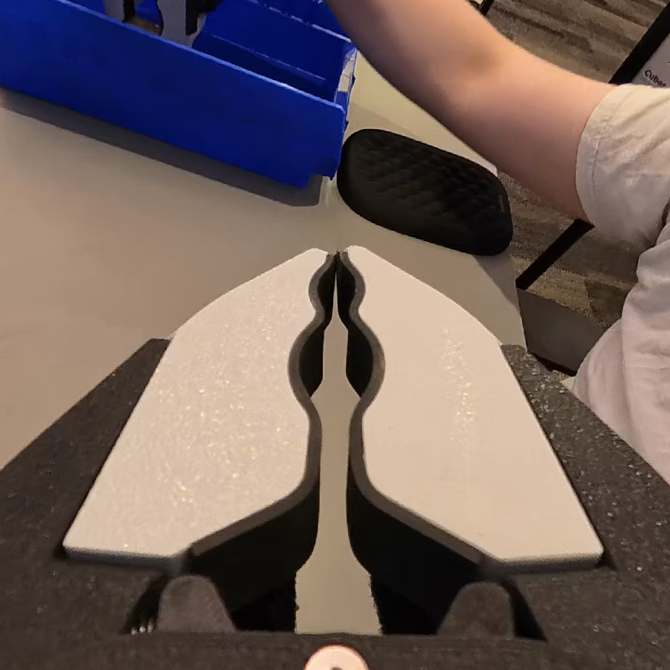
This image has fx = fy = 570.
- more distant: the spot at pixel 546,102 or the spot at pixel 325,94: spot at pixel 325,94
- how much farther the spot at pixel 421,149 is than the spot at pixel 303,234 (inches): 3.5
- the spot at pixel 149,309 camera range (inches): 15.4
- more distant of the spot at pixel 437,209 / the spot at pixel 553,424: spot at pixel 437,209
